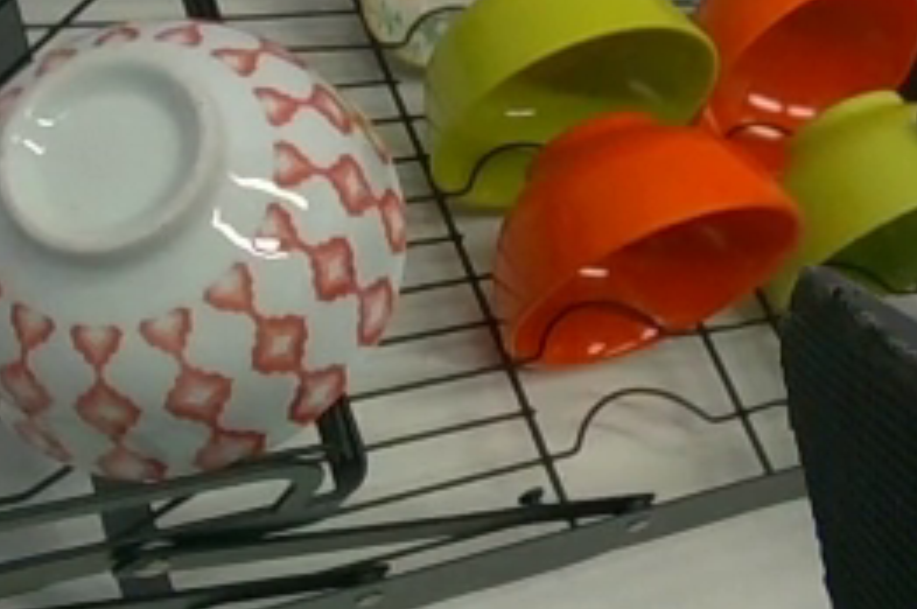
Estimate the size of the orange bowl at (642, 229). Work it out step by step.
Real size ≈ 9.6 cm
Edges: (496, 281), (766, 174)
Size in pixels = √((766 - 496)² + (281 - 174)²) = 290 px
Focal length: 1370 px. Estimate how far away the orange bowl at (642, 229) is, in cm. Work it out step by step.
Distance from the camera = focal length · real size / size in pixels = 1370 · 9.6 / 290 = 45.4 cm
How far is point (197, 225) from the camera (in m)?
0.284
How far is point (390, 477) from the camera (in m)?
0.447
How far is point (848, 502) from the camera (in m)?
0.125
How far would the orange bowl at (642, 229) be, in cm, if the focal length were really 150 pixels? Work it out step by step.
Distance from the camera = focal length · real size / size in pixels = 150 · 9.6 / 290 = 5.0 cm
